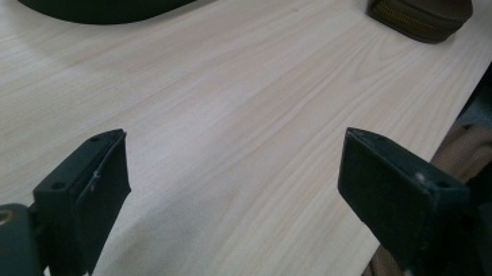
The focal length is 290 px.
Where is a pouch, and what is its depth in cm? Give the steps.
Pixel: (421, 0)
Edges: (368, 4), (471, 4)
Apparent size = 471 - 368 = 103 px
Actual size: about 9.2 cm
Depth = focal length * actual size / apparent size = 290 * 9.2 / 103 = 25.9 cm
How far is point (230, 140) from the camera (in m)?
0.170
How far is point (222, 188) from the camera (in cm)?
15.3
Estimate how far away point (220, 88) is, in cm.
18.9
